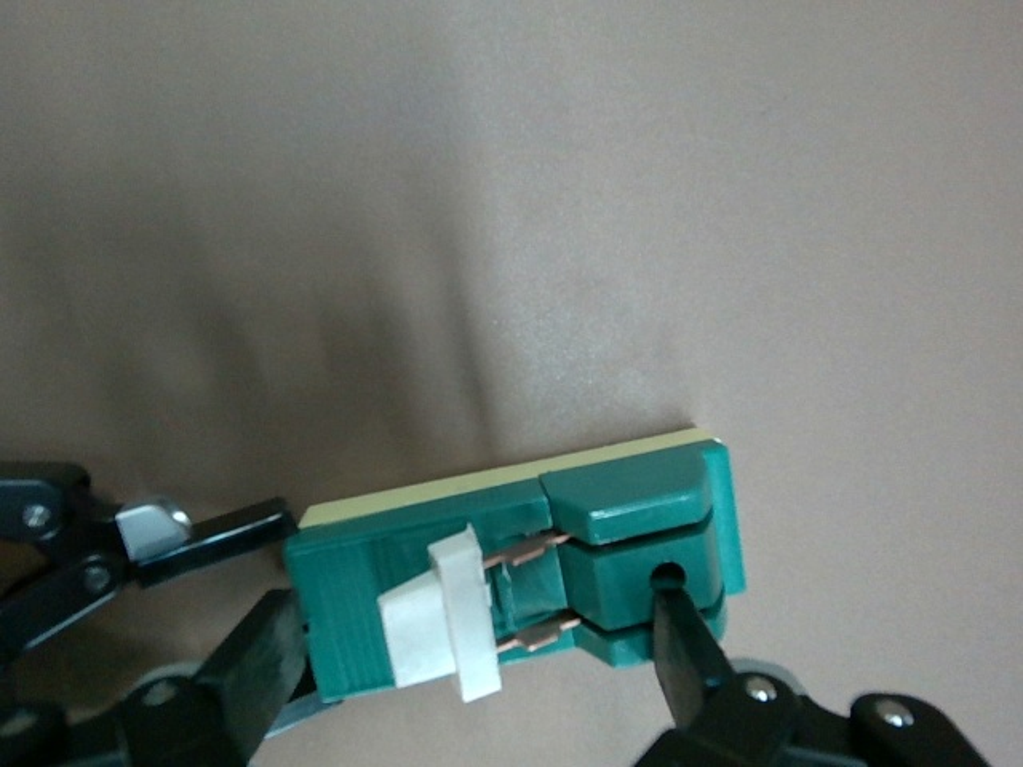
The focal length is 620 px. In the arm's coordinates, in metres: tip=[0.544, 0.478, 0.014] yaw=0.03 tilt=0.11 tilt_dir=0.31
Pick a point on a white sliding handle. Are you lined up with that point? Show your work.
White sliding handle: pixel (449, 615)
Spot straight below the gripper: (474, 610)
Offset right in the image ≈ -0.006 m
Offset up in the image ≈ 0.009 m
Image right, in the arm's axes = (cos(yaw), sin(yaw)) = (cos(0.03), sin(0.03)) = (1.000, 0.030)
Image up, in the arm's axes = (-sin(yaw), cos(yaw)) = (-0.030, 1.000)
Move = offset right * image right + offset up * image up = -0.006 * (1.000, 0.030) + 0.009 * (-0.030, 1.000) = (-0.006, 0.009) m
New position = tip + move = (0.544, 0.478) + (-0.006, 0.009) = (0.538, 0.487) m
Length of the move = sqrt((-0.006)^2 + 0.009^2) = 0.011 m
Lined up (within 0.02 m)? 0.011 < 0.02, so yes
